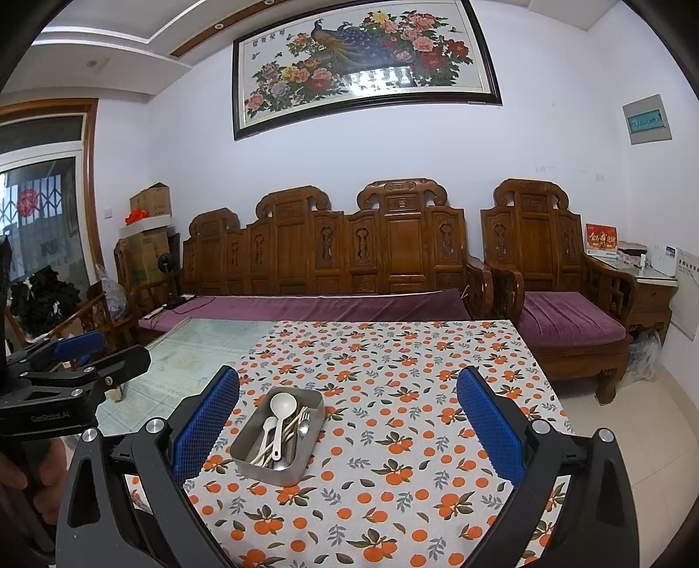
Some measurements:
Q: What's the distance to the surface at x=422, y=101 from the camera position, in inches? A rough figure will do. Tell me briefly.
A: In camera coordinates, the surface at x=422, y=101 has a depth of 49 inches.
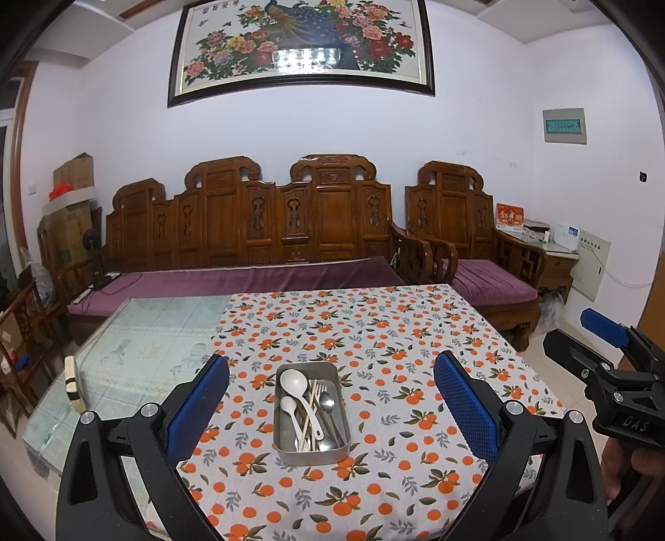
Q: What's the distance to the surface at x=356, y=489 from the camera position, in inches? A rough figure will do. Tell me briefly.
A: In camera coordinates, the surface at x=356, y=489 has a depth of 12 inches.
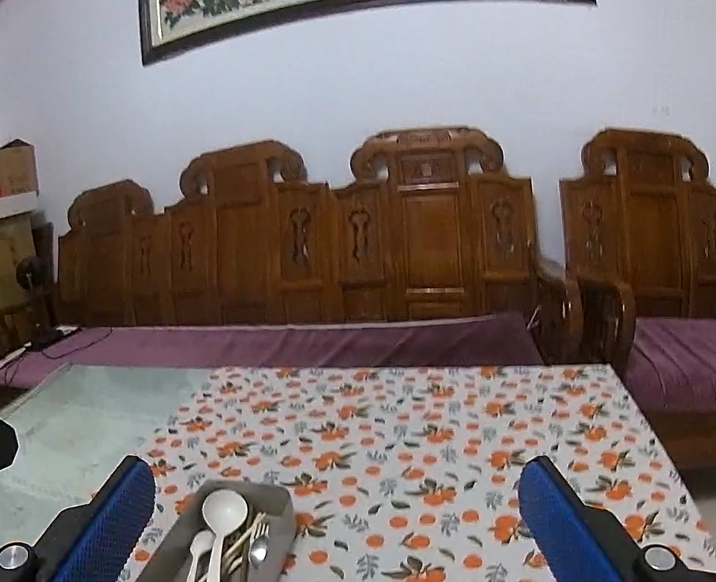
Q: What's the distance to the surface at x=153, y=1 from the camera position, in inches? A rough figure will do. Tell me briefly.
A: In camera coordinates, the surface at x=153, y=1 has a depth of 61 inches.
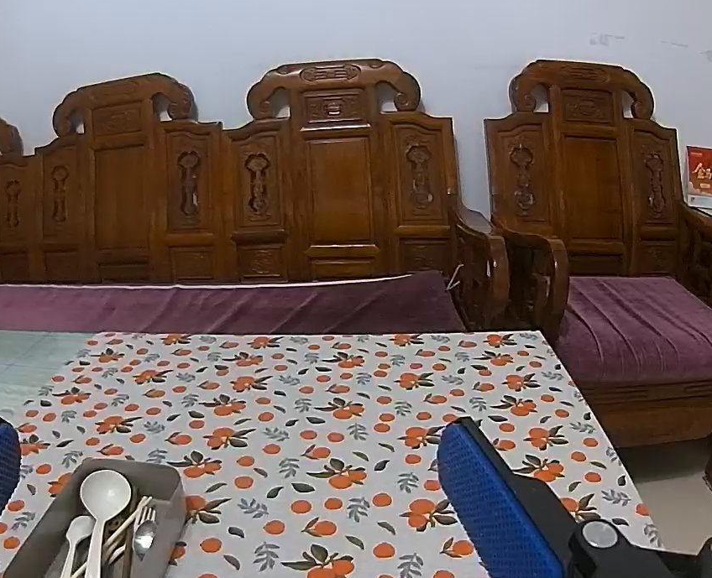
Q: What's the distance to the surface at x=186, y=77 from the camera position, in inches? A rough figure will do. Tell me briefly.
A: In camera coordinates, the surface at x=186, y=77 has a depth of 59 inches.
